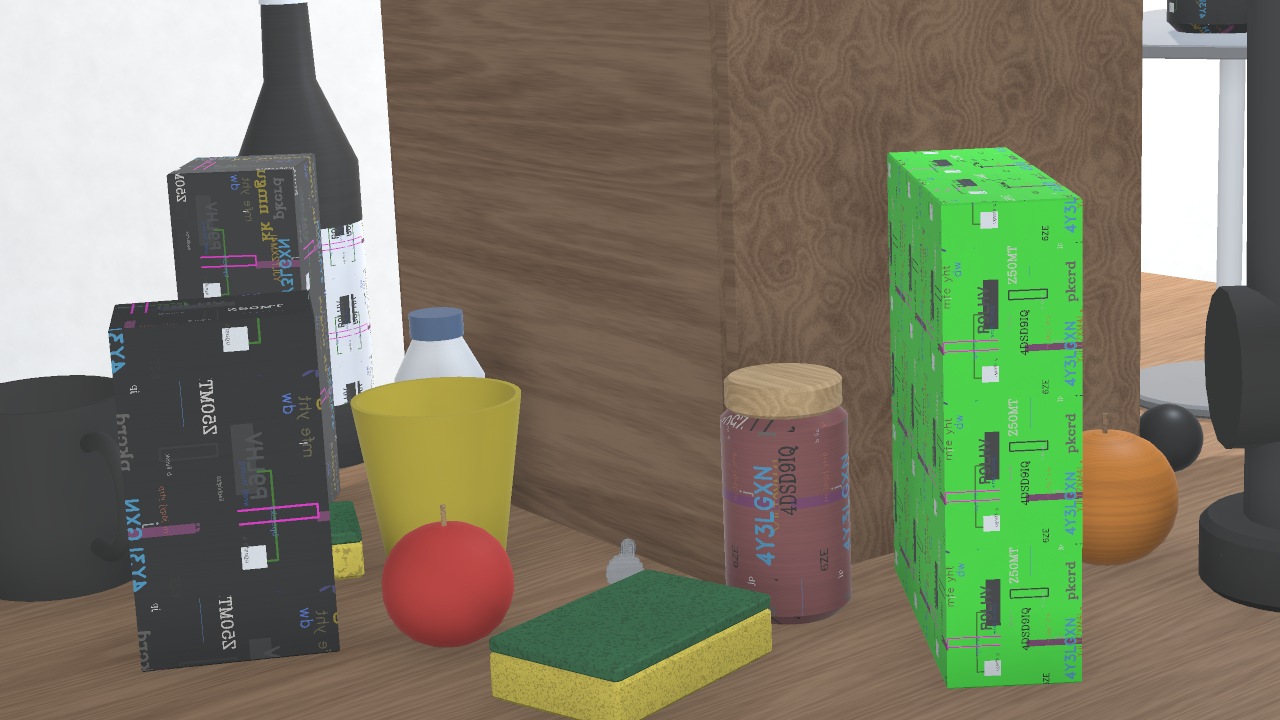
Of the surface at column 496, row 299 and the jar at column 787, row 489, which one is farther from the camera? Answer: The surface at column 496, row 299 is deeper.
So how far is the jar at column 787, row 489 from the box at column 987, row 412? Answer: I get 130 mm.
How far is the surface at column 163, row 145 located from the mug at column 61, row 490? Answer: It's about 2924 mm.
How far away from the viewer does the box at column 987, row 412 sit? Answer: 932 mm or so.
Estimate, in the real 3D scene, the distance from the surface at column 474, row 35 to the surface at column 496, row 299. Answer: About 148 mm apart.
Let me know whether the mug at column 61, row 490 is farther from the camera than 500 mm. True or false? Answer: True.
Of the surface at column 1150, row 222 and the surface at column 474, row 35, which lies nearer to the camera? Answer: The closer one is the surface at column 474, row 35.
